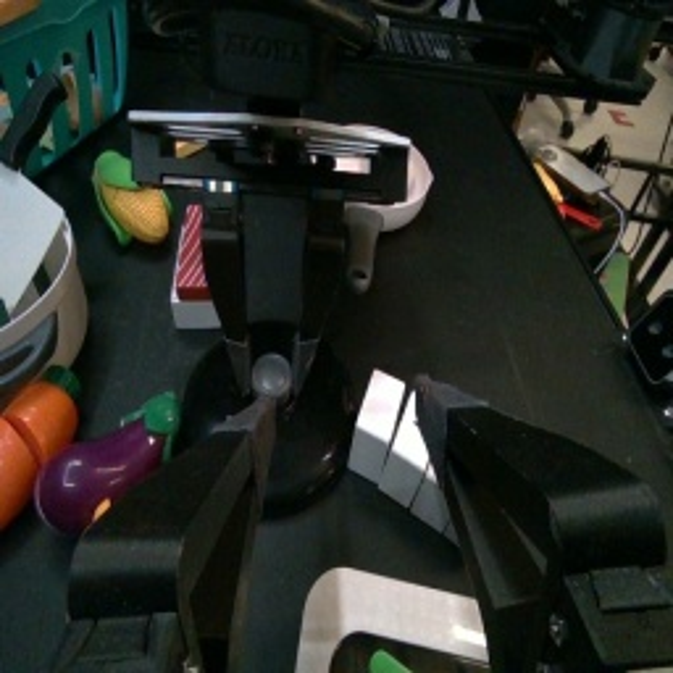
Any idea how far the carrot seen at x=30, y=435 is from the spot at x=40, y=527 in m? A rough figure will do. Format: JSON
Answer: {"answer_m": 0.04}
Any idea how far the spot at x=124, y=395 is from the spot at x=553, y=253 in m? A rough figure will do. Format: JSON
Answer: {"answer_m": 0.40}
Any idea how far the spot at x=166, y=269 is from the spot at x=521, y=172 in m? A rough figure will do. Format: JSON
Answer: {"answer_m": 0.42}
Any idea how far the spot at x=143, y=343 is from the spot at x=77, y=111 in m? A rough figure will do. Format: JSON
Answer: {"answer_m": 0.23}
The spot at x=166, y=269 and the carrot seen at x=30, y=435: which is further from the camera? Format: JSON
Answer: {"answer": "spot at x=166, y=269"}
Which of these is closer to the viewer: the spot at x=521, y=172 or the spot at x=77, y=111? Format: JSON
Answer: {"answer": "spot at x=77, y=111"}
From the camera's point of view, how much farther is the spot at x=143, y=343 than the spot at x=40, y=527 in m? A rough figure will do. Format: JSON
Answer: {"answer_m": 0.07}
Which is the closer of the two, the spot at x=553, y=253 or the spot at x=124, y=395? Format: JSON
Answer: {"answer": "spot at x=124, y=395"}
